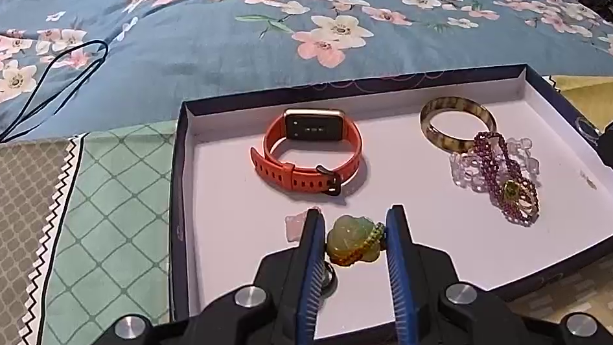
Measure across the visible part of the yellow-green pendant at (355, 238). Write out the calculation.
Real size ≈ 1.5 cm
Opposite edges: (354, 264), (356, 216)
Size in the image = √((356 - 354)² + (264 - 216)²) = 48 px
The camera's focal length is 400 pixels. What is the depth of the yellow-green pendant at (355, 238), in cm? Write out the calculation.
Distance from the camera = focal length × real size / size in the image = 400 × 1.5 / 48 = 12.5 cm
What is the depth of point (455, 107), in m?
0.33
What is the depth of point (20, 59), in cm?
56.8
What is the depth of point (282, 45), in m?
0.51
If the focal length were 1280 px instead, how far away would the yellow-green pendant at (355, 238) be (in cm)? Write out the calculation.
Distance from the camera = focal length × real size / size in the image = 1280 × 1.5 / 48 = 40.0 cm
